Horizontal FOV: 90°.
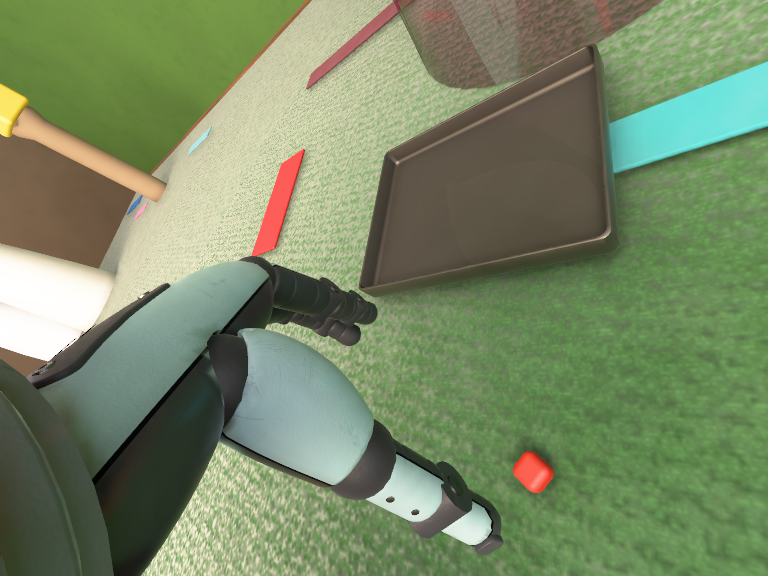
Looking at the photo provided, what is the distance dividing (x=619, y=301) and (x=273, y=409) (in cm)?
25.6

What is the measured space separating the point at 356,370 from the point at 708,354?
288mm

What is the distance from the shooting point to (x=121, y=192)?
10.211 ft

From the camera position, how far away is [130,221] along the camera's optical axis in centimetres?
206.9

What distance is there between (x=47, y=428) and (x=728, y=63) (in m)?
0.398

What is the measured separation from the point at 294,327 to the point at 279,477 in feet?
0.605

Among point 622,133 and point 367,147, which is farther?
point 367,147

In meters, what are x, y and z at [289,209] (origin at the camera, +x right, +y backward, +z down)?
(-0.170, -0.685, -0.141)

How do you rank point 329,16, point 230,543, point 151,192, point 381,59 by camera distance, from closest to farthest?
point 230,543, point 381,59, point 329,16, point 151,192

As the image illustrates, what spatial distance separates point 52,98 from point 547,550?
3.299m

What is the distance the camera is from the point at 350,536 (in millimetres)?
328

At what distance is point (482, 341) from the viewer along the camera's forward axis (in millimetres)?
314

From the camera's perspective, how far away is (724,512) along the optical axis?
186mm

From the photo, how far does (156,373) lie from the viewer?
60 mm

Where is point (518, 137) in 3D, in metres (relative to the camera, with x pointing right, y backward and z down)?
(0.127, -0.361, -0.143)

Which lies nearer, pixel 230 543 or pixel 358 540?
pixel 358 540

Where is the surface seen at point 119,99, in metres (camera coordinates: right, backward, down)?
(-1.577, -2.272, -1.124)

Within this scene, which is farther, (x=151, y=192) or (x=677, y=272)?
(x=151, y=192)

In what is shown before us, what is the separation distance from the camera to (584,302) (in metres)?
0.271

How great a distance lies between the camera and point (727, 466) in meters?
0.192

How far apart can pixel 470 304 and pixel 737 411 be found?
182mm

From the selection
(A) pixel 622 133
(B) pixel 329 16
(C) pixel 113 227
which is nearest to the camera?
(A) pixel 622 133

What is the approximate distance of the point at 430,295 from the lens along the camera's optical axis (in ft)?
1.224
